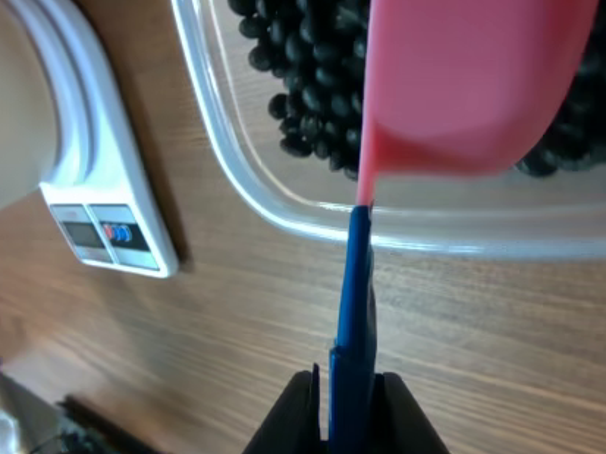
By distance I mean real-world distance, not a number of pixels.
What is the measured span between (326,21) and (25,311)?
2.406 ft

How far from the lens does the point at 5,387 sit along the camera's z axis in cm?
107.6

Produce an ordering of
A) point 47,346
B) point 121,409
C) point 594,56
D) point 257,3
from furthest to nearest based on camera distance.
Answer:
1. point 47,346
2. point 121,409
3. point 257,3
4. point 594,56

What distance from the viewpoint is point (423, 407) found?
0.845ft

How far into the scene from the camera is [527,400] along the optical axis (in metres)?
0.211

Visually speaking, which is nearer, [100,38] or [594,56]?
[594,56]

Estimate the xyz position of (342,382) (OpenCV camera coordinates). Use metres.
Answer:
(0.007, 0.025, 0.077)

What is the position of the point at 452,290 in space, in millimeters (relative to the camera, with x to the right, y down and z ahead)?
(70, 30, 216)

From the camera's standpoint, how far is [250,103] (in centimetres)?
17.0

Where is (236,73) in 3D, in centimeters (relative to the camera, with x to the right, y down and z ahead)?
(-2.2, -5.3, 16.7)

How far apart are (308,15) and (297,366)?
0.238 meters

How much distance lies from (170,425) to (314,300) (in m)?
0.323

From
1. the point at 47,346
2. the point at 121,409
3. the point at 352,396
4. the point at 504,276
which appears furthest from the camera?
the point at 47,346

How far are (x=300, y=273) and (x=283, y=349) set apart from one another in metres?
0.069

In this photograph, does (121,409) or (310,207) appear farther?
(121,409)

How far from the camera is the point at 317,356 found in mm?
305

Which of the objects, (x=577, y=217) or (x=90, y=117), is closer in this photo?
(x=577, y=217)

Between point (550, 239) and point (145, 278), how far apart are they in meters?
0.373

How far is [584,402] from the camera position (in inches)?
7.55

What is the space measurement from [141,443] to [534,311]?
56.5 cm

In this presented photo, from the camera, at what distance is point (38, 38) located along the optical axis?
30.4 centimetres

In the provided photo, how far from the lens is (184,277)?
14.91 inches

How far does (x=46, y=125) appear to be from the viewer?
309 mm
